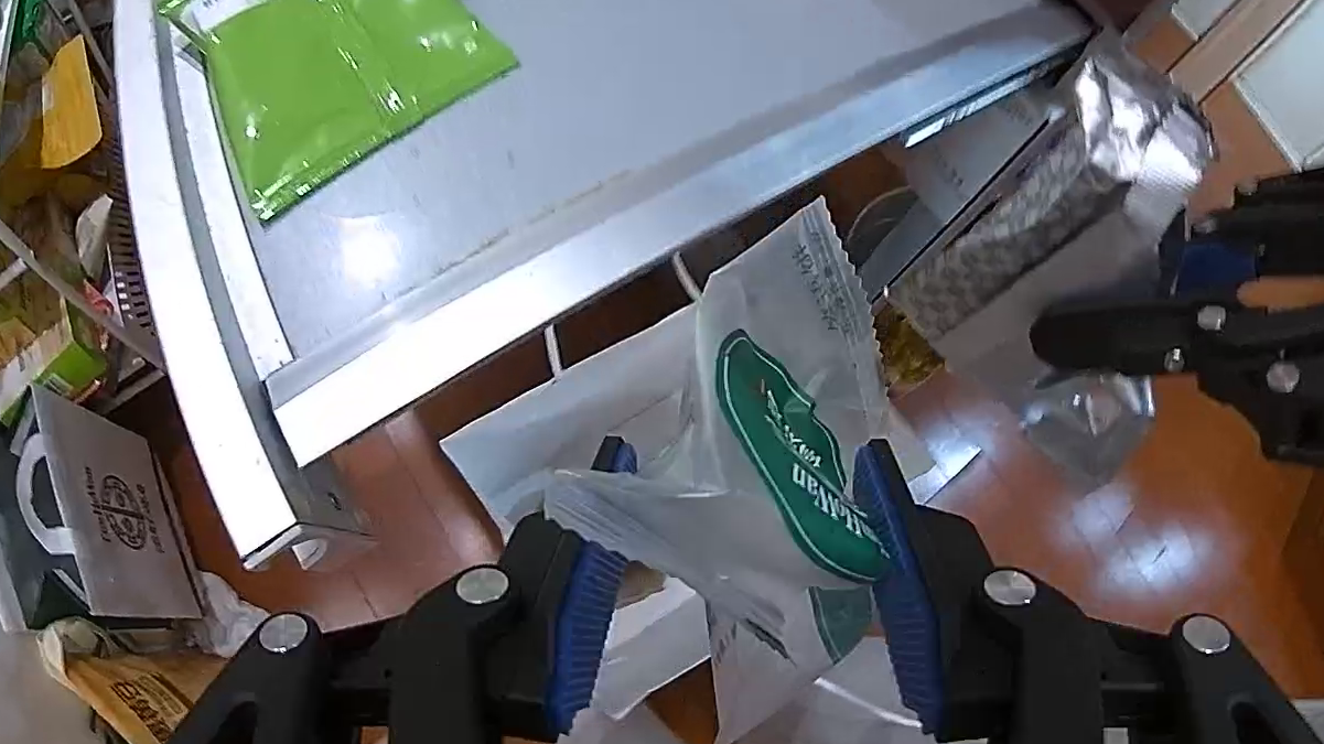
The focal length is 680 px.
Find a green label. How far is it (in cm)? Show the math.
Position in the image: (776, 424)
Opposite edges: (729, 334), (863, 581)
Apparent size = √((863 − 729)² + (581 − 334)²) = 281 px
Physical size ≈ 4.4 cm
Depth = focal length × physical size / apparent size = 680 × 4.4 / 281 = 10.6 cm
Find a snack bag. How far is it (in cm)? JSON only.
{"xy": [763, 330], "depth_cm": 11.7}
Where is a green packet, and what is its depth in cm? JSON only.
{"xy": [329, 41], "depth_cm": 17.3}
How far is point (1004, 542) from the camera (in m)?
0.957
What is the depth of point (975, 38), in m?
0.258
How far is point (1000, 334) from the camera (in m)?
0.172
